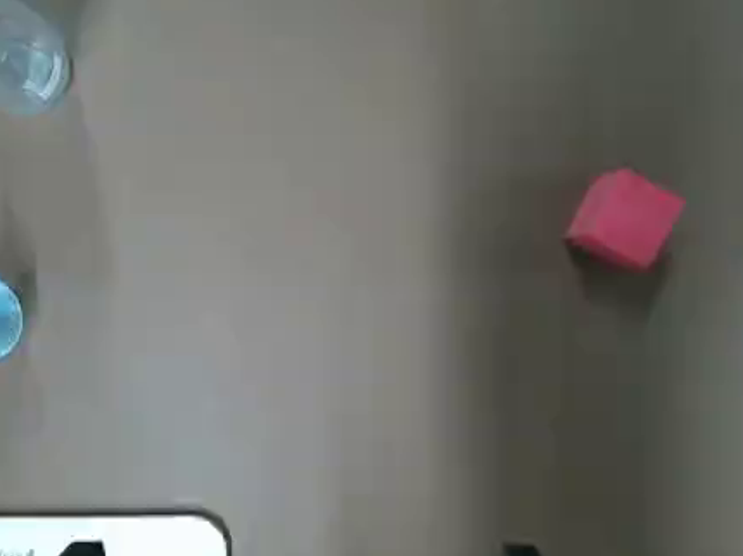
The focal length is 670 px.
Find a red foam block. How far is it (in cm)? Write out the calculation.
Position in the image: (626, 216)
Edge pixels: (585, 198), (665, 238)
Span in pixels = √((665 - 585)² + (238 - 198)²) = 89 px
Real span ≈ 7.5 cm
Distance from the camera = focal length · real span / span in pixels = 670 · 7.5 / 89 = 56.5 cm
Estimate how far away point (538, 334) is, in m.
0.619
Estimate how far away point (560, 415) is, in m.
0.628
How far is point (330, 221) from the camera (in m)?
0.606
